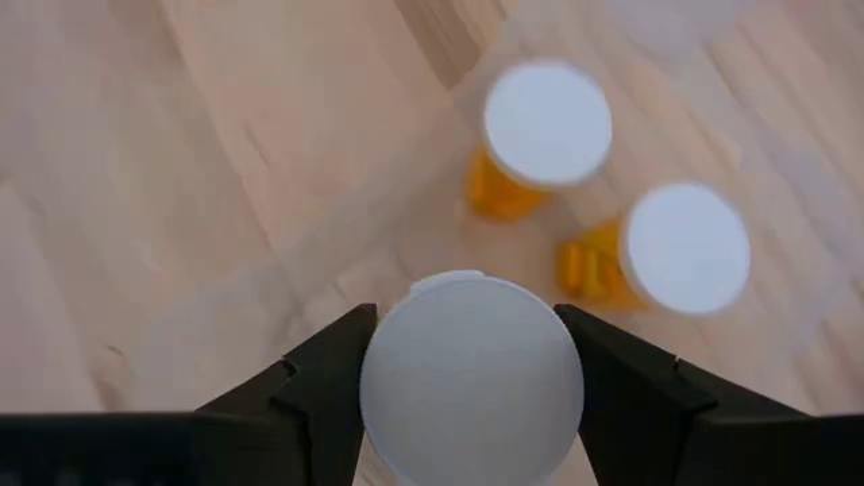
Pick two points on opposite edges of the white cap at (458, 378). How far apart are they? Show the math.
Real size ≈ 4.2 cm
Edges: (361, 378), (582, 378)
Size in pixels = 582 − 361 = 221 px
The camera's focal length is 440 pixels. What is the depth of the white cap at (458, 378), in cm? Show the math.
Depth = focal length × real size ÷ size in pixels = 440 × 4.2 ÷ 221 = 8.4 cm
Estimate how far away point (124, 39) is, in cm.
21.6
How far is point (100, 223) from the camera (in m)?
0.200
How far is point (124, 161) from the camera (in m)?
0.206
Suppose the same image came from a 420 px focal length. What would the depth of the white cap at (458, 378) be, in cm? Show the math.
Depth = focal length × real size ÷ size in pixels = 420 × 4.2 ÷ 221 = 8.0 cm
